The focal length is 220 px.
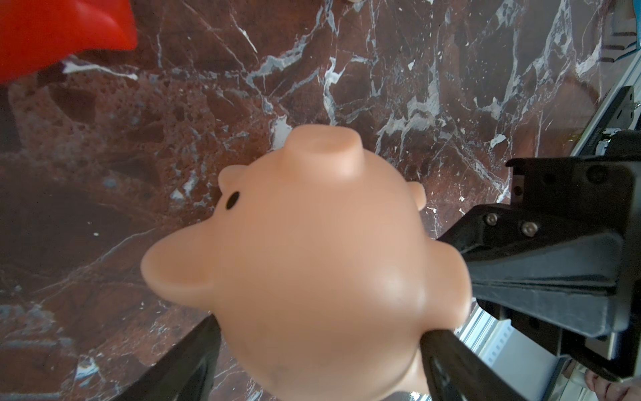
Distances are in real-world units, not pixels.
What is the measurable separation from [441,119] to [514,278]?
148mm

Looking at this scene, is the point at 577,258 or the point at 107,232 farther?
the point at 107,232

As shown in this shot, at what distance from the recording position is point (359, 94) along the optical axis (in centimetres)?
16.5

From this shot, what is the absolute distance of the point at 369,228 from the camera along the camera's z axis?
7.0 centimetres

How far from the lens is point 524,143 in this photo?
0.886 feet

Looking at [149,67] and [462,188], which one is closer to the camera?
[149,67]

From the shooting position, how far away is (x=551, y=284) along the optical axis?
9.9cm

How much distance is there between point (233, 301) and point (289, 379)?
32 mm

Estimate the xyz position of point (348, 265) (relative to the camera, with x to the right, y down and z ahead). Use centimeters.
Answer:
(0.9, 1.8, 6.6)

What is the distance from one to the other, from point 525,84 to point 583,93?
14.5 centimetres

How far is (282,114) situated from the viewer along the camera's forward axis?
0.15 m

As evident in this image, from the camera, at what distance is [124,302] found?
0.13 m

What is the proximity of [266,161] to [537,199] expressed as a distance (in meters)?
0.16

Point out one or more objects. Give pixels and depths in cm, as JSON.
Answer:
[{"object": "peach-tan rounded plastic piggy bank", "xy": [312, 242], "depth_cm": 6.6}]

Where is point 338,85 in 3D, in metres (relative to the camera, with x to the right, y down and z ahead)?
(0.014, -0.075, 0.157)

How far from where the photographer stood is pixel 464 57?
0.20 metres

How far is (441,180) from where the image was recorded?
0.22 m

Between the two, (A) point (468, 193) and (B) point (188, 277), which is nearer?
(B) point (188, 277)
